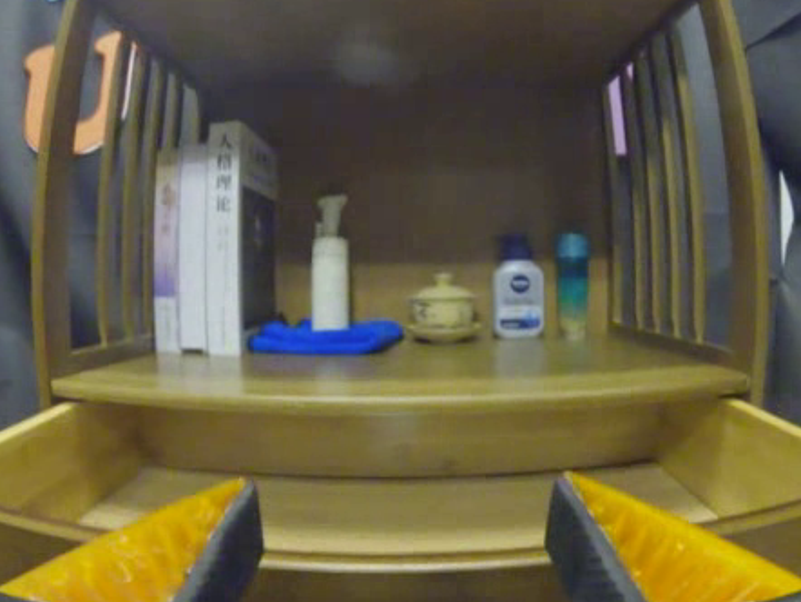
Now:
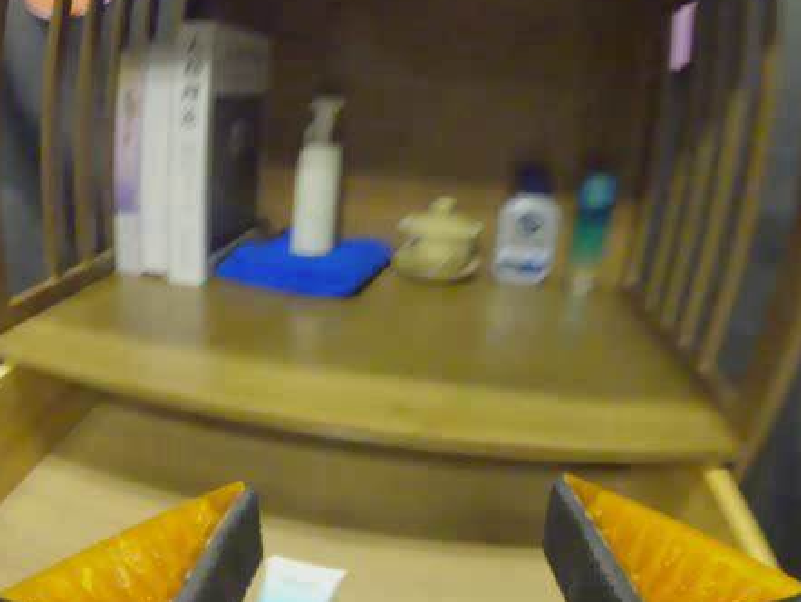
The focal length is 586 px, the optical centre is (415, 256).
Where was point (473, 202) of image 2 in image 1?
[468, 275]
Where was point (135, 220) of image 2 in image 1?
[173, 302]
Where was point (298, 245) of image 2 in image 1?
[319, 324]
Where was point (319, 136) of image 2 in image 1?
[328, 231]
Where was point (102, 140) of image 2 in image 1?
[143, 230]
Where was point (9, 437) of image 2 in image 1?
[69, 475]
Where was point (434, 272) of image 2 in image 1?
[443, 332]
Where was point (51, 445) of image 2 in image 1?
[105, 494]
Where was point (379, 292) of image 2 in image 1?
[398, 352]
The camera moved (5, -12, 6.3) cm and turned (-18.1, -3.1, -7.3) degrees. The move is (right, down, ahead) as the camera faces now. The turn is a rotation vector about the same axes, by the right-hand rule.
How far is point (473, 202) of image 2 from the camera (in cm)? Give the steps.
In image 1: (468, 275)
Lens distortion: too large to triangulate
Depth by eye ≈ 62.6 cm
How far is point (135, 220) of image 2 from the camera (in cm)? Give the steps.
In image 1: (173, 302)
Lens distortion: too large to triangulate
Depth by eye ≈ 51.8 cm
